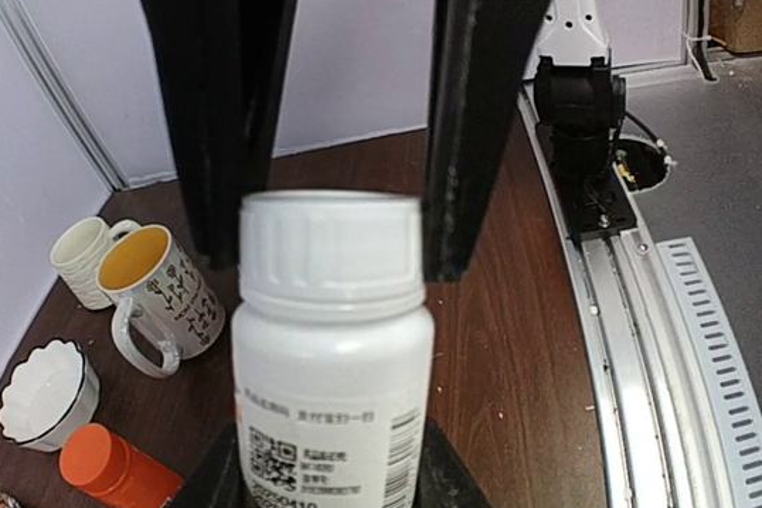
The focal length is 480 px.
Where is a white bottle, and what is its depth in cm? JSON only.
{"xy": [332, 324], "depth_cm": 6.0}
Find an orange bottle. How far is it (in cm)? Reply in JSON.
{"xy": [99, 462], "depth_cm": 26.9}
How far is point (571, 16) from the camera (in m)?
0.339
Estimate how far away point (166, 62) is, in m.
0.060
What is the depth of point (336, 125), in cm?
71.9
